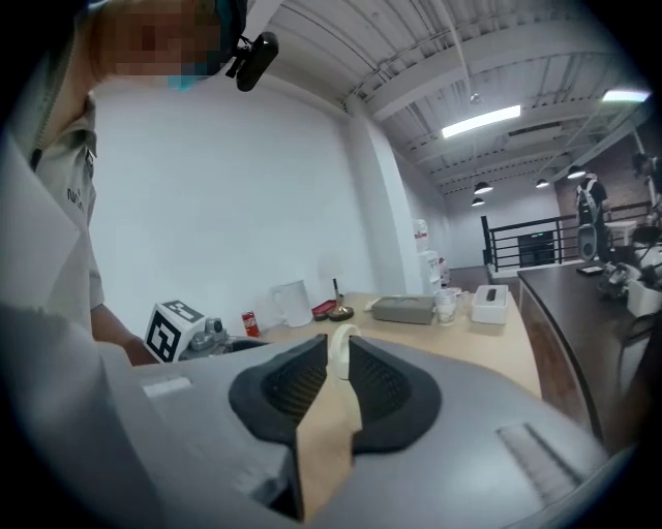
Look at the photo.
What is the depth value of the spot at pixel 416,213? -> Approximately 260.3 centimetres.
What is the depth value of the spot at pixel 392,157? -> Approximately 154.6 centimetres.
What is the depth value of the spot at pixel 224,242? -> Approximately 65.0 centimetres.
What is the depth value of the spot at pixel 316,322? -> Approximately 72.0 centimetres.
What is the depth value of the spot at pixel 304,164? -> Approximately 101.1 centimetres.
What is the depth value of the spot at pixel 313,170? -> Approximately 106.2 centimetres.
